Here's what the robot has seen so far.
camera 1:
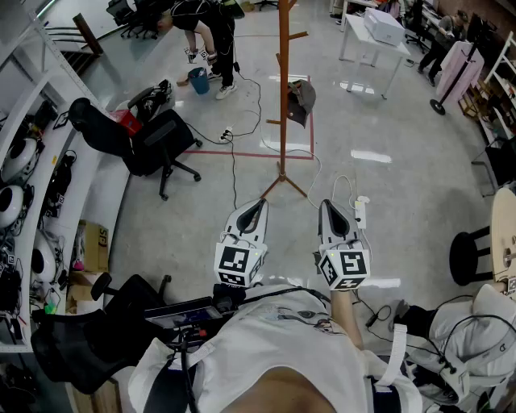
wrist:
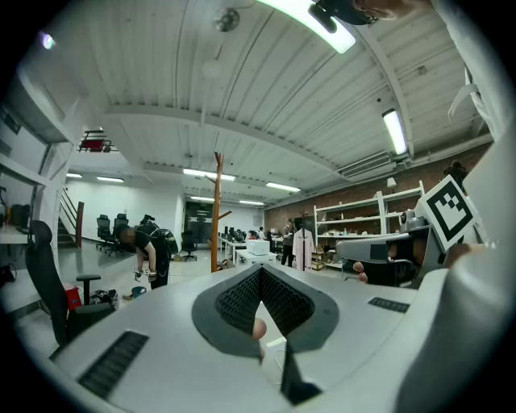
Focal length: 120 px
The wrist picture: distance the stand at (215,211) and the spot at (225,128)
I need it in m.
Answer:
1.53 m.
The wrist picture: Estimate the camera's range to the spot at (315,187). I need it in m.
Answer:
4.40 m.
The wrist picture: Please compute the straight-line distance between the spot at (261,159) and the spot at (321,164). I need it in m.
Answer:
1.39 m.
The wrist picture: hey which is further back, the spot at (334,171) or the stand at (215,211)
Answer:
The spot at (334,171).
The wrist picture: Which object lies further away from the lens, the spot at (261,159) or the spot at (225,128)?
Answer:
The spot at (261,159).
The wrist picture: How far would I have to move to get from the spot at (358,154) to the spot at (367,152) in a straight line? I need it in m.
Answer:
0.23 m.
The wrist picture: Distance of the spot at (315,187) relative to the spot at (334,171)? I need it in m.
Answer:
1.65 m.
